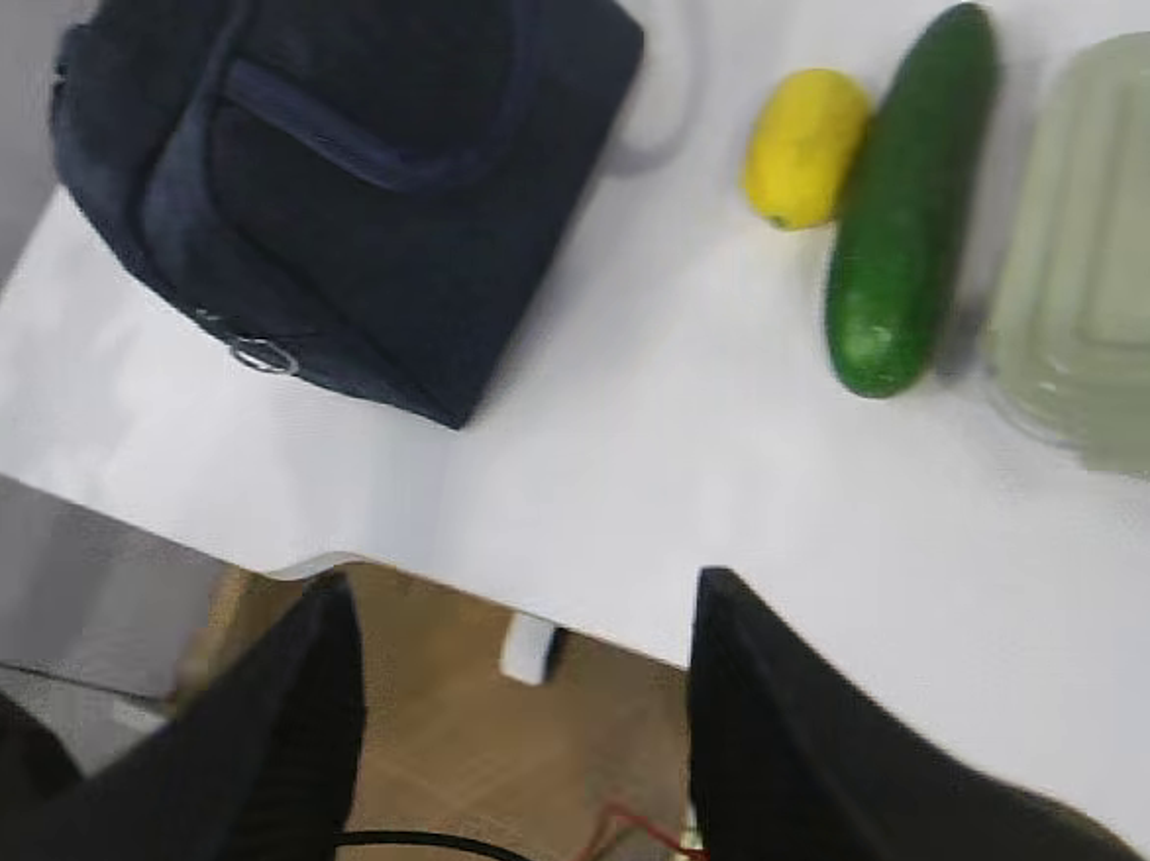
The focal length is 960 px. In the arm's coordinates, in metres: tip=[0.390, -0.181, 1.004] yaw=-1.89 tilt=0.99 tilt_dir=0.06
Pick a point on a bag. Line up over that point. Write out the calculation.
Bag: at (367, 177)
Spot straight below the gripper: (874, 803)
Error right in the image ≈ -0.128 m
Error up in the image ≈ 0.223 m
Image right, in the arm's axes = (cos(yaw), sin(yaw)) = (cos(-1.89), sin(-1.89)) = (-0.314, -0.949)
Image up, in the arm's axes = (-sin(yaw), cos(yaw)) = (0.949, -0.314)
Move = error right × image right + error up × image up = -0.128 × (-0.314, -0.949) + 0.223 × (0.949, -0.314) = (0.252, 0.051) m
New position = tip + move = (0.390, -0.181) + (0.252, 0.051) = (0.642, -0.130) m
Distance to move = √(0.252² + 0.051²) = 0.257 m
Lined up to begin with (within 0.02 m)? 0.257 ≥ 0.02, so no
